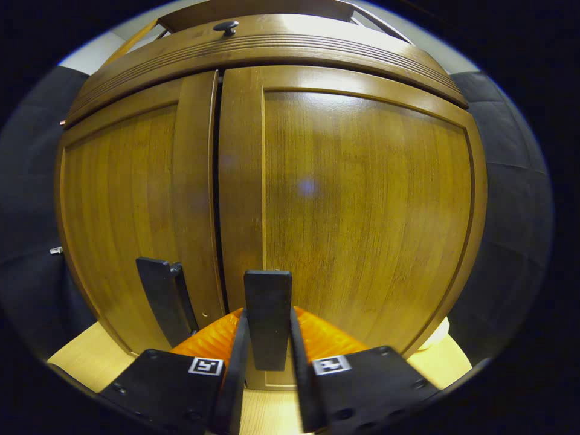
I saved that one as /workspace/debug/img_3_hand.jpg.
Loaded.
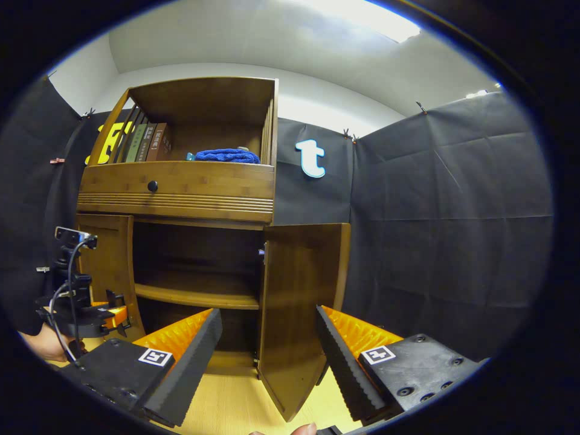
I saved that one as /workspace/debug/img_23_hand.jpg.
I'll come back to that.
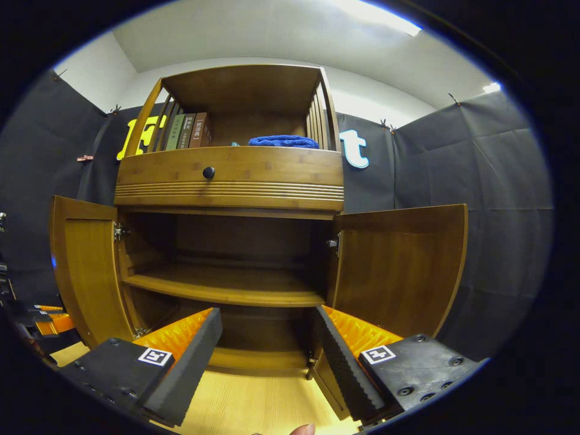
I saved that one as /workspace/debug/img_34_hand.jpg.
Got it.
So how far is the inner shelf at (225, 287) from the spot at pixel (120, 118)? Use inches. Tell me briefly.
roughly 32.5 in
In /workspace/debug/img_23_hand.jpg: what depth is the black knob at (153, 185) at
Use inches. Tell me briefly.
About 8.3 in from the camera.
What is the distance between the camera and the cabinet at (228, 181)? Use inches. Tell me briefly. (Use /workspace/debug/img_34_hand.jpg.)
I'd say 9.0 in.
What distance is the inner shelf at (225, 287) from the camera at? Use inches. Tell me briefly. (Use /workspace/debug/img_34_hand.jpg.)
The inner shelf at (225, 287) sits about 11.0 in away.
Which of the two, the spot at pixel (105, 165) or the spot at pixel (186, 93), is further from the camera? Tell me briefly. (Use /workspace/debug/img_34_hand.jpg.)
The spot at pixel (105, 165) is deeper.
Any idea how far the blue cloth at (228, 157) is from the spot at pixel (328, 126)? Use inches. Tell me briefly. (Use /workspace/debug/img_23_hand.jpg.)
~30.5 in
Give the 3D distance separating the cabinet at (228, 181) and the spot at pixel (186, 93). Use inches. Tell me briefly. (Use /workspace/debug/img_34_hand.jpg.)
Best guess: 14.5 in.
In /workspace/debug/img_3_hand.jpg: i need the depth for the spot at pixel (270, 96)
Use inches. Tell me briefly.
Around 4.8 in.
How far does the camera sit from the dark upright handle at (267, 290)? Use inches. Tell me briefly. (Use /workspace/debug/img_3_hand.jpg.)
4.4 in or so.
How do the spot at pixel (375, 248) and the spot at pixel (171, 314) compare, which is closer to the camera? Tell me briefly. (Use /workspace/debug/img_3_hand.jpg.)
Should be the spot at pixel (171, 314).
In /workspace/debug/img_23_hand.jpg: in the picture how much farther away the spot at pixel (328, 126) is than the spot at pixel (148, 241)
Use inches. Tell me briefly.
18.3 in behind.
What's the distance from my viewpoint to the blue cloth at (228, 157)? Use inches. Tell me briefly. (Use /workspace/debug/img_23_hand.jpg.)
Its depth is about 11.6 in.
